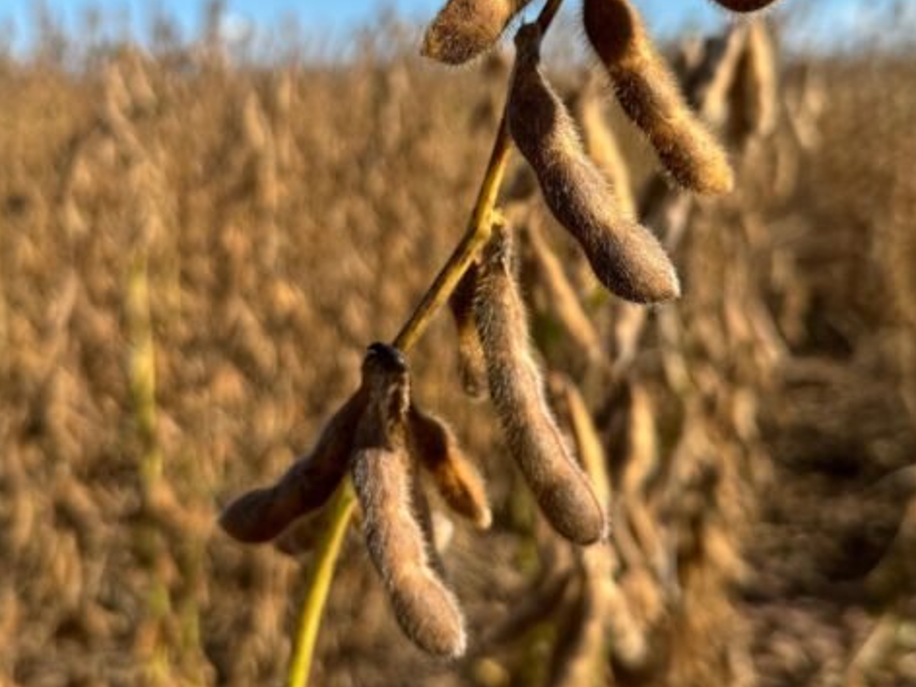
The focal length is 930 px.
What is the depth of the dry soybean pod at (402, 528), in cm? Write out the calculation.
Opposite edges: (371, 345), (442, 659)
Actual size ≈ 5.0 cm
Size in pixels = √((442 − 371)² + (659 − 345)²) = 322 px
Distance from the camera = focal length × actual size ÷ size in pixels = 930 × 5.0 ÷ 322 = 14.4 cm
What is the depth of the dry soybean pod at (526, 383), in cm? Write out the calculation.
Opposite edges: (485, 246), (588, 546)
Actual size ≈ 5.0 cm
Size in pixels = √((588 − 485)² + (546 − 246)²) = 317 px
Distance from the camera = focal length × actual size ÷ size in pixels = 930 × 5.0 ÷ 317 = 14.7 cm
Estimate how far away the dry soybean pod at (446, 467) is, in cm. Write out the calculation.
Opposite edges: (410, 406), (489, 528)
Actual size ≈ 2.6 cm
Size in pixels = √((489 − 410)² + (528 − 406)²) = 145 px
Distance from the camera = focal length × actual size ÷ size in pixels = 930 × 2.6 ÷ 145 = 16.7 cm
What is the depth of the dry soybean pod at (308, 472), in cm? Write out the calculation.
Opposite edges: (221, 527), (365, 398)
Actual size ≈ 3.4 cm
Size in pixels = √((365 − 221)² + (527 − 398)²) = 193 px
Distance from the camera = focal length × actual size ÷ size in pixels = 930 × 3.4 ÷ 193 = 16.4 cm
